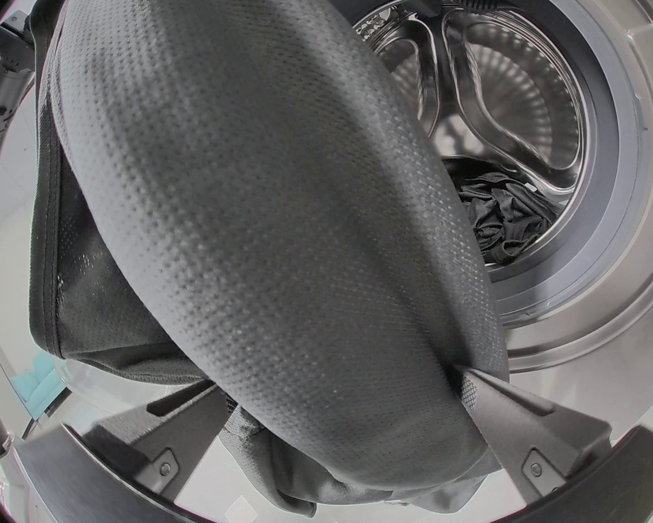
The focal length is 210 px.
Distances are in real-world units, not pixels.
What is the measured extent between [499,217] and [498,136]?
0.151 m

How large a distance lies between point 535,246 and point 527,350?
102 mm

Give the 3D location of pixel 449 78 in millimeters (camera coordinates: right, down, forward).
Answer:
(202, -317, 250)

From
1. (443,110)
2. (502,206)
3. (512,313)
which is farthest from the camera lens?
(443,110)

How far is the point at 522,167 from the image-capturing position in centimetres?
24.9

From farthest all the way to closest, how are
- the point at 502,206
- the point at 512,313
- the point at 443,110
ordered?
the point at 443,110, the point at 502,206, the point at 512,313

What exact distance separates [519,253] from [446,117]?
27.7cm

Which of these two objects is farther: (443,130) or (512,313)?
(443,130)

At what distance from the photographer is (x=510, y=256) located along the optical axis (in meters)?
0.161

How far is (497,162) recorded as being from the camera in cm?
27.0

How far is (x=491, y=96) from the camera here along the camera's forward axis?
0.742ft

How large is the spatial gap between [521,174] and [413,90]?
0.242 metres

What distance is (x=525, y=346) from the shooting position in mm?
133

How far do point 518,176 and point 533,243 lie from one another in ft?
0.636

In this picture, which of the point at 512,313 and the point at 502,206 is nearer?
the point at 512,313

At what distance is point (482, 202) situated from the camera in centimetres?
25.2

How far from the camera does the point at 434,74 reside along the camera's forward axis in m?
0.260

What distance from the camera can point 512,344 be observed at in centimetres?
14.1

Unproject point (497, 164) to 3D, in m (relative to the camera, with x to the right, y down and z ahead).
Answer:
(0.290, -0.169, 0.271)

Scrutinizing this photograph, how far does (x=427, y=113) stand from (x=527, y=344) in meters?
0.381

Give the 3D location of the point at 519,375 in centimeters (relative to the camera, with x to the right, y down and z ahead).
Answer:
(19.5, 11.9, 14.5)

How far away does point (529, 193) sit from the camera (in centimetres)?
21.0
